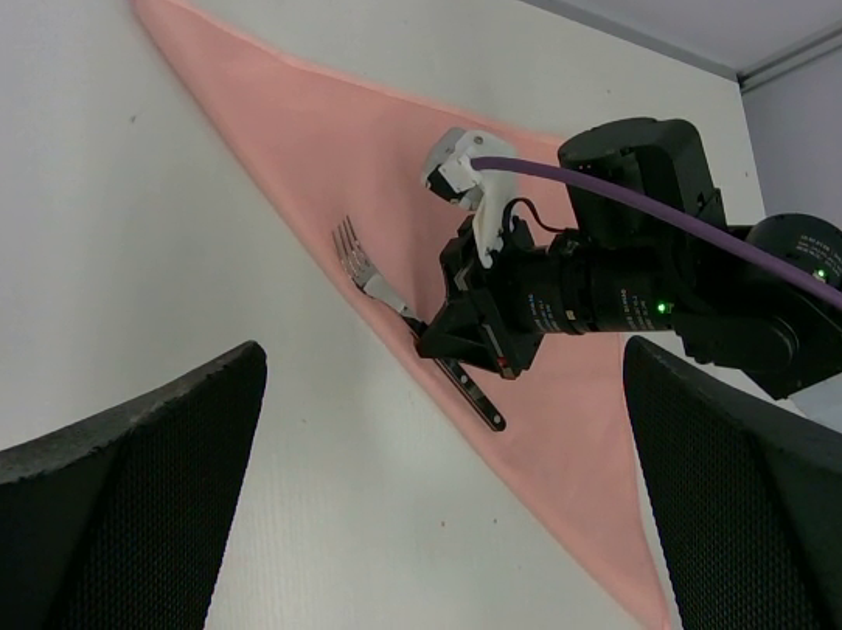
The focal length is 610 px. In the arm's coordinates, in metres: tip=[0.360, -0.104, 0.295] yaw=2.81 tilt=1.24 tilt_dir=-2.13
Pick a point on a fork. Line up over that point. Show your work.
Fork: at (370, 281)
Where the gripper would land: (193, 403)
Error right in the picture: about 0.117 m
Error up in the picture: about 0.094 m
Picture right, in the arm's axes = (cos(yaw), sin(yaw)) = (cos(2.81), sin(2.81)) = (-0.946, 0.326)
Picture up, in the arm's axes = (-sin(yaw), cos(yaw)) = (-0.326, -0.946)
Move = error right * picture right + error up * picture up = 0.117 * (-0.946, 0.326) + 0.094 * (-0.326, -0.946) = (-0.141, -0.051) m
Target = tip + move = (0.360, -0.104) + (-0.141, -0.051) = (0.219, -0.155) m
Distance to move = sqrt((-0.141)^2 + (-0.051)^2) = 0.150 m
Already lined up (within 0.02 m)? 0.150 >= 0.02, so no
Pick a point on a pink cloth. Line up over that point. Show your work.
Pink cloth: at (333, 145)
Where the gripper would land: (193, 403)
Error right in the picture: about 0.080 m
Error up in the picture: about 0.198 m
Picture right, in the arm's axes = (cos(yaw), sin(yaw)) = (cos(2.81), sin(2.81)) = (-0.946, 0.326)
Picture up, in the arm's axes = (-sin(yaw), cos(yaw)) = (-0.326, -0.946)
Move = error right * picture right + error up * picture up = 0.080 * (-0.946, 0.326) + 0.198 * (-0.326, -0.946) = (-0.140, -0.161) m
Target = tip + move = (0.360, -0.104) + (-0.140, -0.161) = (0.220, -0.265) m
Distance to move = sqrt((-0.140)^2 + (-0.161)^2) = 0.213 m
Already lined up (within 0.02 m)? 0.213 >= 0.02, so no
